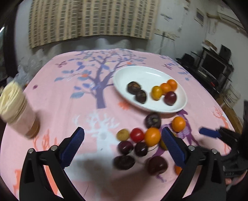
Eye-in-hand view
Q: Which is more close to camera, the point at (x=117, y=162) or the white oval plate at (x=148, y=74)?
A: point at (x=117, y=162)
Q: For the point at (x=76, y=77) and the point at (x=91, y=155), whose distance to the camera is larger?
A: point at (x=76, y=77)
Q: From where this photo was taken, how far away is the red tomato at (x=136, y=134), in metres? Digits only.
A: 0.174
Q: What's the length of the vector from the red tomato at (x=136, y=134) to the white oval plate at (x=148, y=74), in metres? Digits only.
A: 0.288
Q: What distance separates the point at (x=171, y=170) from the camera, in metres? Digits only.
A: 0.138
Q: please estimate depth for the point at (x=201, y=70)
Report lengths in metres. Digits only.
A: 1.108
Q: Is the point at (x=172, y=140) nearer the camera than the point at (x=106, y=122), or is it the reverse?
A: point at (x=172, y=140)
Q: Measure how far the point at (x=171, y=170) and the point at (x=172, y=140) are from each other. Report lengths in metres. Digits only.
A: 0.127
